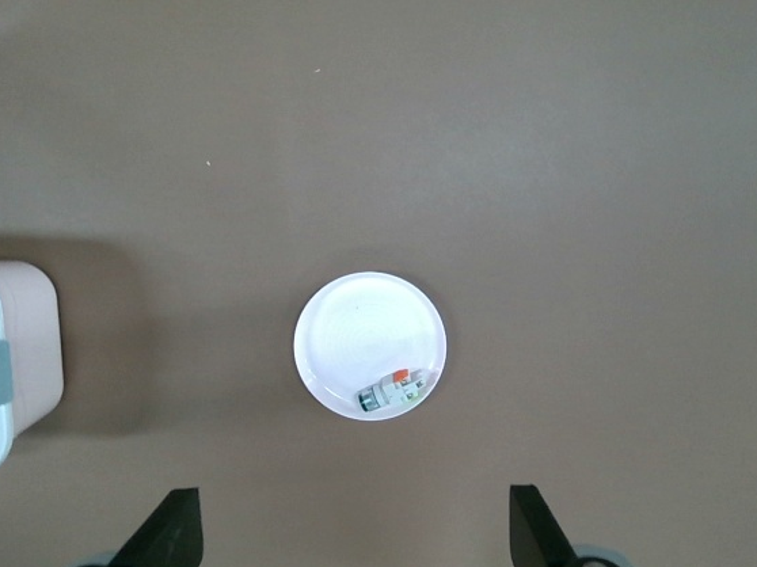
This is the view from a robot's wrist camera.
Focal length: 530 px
Operator: Could you tell me the width of the pink plate at pixel (360, 326)? No need to be exact. Answer in a sentence.
Robot: It measures about 184 millimeters.
Operator: Quick one: depth of the pink plate at pixel (360, 326)? No need to be exact. Answer in a sentence.
Robot: It's roughly 646 millimeters from the lens.
